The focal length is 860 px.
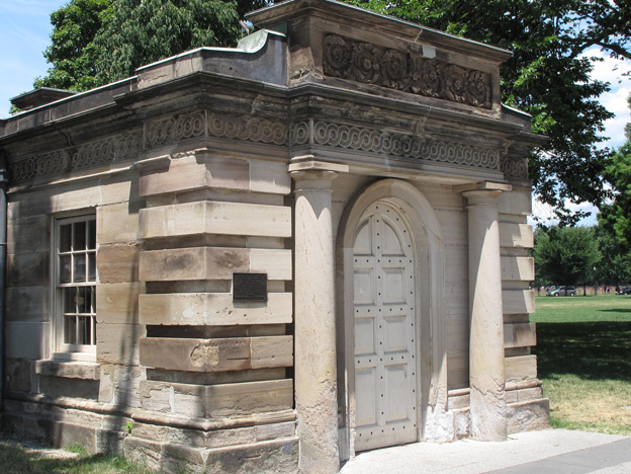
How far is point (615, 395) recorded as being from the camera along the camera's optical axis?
49.6 ft

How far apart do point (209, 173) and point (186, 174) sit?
30 cm

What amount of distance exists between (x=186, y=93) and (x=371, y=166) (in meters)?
2.31

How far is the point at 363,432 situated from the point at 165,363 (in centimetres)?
263

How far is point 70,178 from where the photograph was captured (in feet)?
35.3

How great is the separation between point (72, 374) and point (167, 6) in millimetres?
16188

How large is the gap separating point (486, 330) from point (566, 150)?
34.7 feet

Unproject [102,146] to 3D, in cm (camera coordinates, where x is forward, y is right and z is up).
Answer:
(1030, -259, 110)

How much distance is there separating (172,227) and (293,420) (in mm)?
2379

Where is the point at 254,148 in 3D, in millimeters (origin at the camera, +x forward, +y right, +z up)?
(8957, -645, 932)

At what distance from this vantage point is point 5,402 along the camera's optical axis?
11550mm

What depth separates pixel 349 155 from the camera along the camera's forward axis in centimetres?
947

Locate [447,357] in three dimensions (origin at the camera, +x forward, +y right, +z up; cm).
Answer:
(1096, 167, -151)

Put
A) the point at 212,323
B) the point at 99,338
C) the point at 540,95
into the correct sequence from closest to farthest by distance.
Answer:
the point at 212,323 → the point at 99,338 → the point at 540,95

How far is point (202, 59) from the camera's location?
8.60 metres

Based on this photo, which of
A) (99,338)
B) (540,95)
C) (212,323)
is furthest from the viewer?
(540,95)

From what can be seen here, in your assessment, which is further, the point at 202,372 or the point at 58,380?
the point at 58,380

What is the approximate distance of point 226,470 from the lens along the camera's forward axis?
836cm

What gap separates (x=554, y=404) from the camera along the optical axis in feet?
46.2

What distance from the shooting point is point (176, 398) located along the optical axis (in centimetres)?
877

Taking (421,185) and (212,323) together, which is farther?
(421,185)

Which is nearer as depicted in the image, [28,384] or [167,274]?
[167,274]

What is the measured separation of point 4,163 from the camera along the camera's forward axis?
11.9 metres
